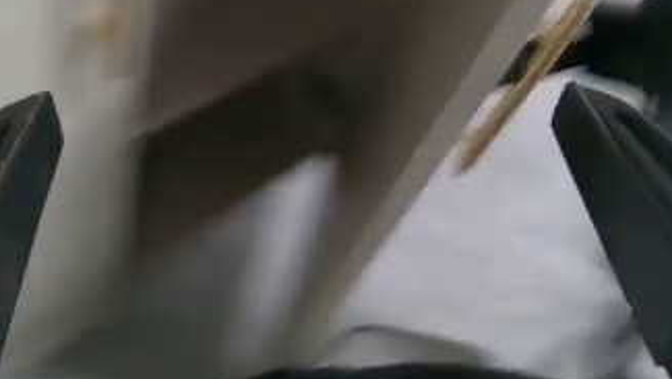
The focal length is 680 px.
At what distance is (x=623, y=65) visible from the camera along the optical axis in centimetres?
43.2

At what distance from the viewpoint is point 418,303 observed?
1040mm

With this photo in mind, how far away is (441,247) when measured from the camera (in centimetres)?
110.5

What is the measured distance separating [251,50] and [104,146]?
211mm

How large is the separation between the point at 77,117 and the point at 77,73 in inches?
1.72

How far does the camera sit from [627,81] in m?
0.437

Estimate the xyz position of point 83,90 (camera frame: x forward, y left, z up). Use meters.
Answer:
(0.446, 0.174, 0.068)

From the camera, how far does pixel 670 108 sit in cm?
43.4

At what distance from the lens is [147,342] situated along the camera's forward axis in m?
0.888

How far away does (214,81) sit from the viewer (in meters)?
0.632

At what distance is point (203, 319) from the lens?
929mm

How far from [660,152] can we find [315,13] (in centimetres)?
65.2

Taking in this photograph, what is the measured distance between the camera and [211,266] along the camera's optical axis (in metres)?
0.975

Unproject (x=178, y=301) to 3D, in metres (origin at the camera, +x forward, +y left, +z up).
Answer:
(0.931, 0.219, -0.154)

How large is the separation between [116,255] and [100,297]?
0.233 feet

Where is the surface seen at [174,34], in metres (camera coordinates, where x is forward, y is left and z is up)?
(0.649, 0.161, 0.154)
